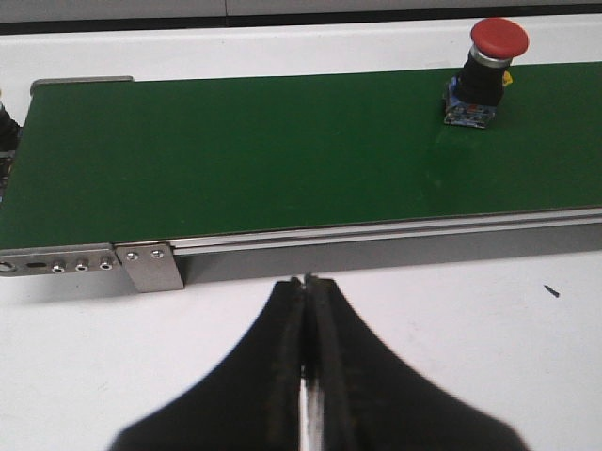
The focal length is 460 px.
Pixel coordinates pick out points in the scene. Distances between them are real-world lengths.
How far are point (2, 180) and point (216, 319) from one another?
0.634ft

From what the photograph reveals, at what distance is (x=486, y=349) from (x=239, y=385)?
0.311 meters

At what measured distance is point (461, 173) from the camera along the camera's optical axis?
335mm

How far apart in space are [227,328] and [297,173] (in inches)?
4.86

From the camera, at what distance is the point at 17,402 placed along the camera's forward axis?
299mm

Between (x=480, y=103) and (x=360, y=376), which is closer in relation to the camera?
(x=360, y=376)

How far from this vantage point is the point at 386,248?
1.242 feet

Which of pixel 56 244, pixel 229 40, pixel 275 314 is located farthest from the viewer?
pixel 229 40

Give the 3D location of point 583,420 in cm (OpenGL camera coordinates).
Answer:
(18.9, -14.5, -31.0)

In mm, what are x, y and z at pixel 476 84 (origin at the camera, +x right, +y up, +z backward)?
(126, 87, -336)

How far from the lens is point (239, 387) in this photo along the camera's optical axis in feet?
0.228

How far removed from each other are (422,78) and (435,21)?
8.06 inches

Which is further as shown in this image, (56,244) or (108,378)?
(108,378)

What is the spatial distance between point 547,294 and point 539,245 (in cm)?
4.4

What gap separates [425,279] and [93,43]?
420 millimetres

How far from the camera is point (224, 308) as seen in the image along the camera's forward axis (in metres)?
0.343

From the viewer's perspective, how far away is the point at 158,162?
1.080 feet

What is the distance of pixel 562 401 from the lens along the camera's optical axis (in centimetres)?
31.7

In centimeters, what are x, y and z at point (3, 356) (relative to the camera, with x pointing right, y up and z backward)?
(-20.2, -10.3, -31.4)

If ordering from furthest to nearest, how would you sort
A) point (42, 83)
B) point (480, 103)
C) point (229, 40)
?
point (229, 40), point (42, 83), point (480, 103)

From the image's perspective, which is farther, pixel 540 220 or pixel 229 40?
pixel 229 40

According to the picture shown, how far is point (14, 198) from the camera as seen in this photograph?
12.03 inches

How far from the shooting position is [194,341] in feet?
1.076
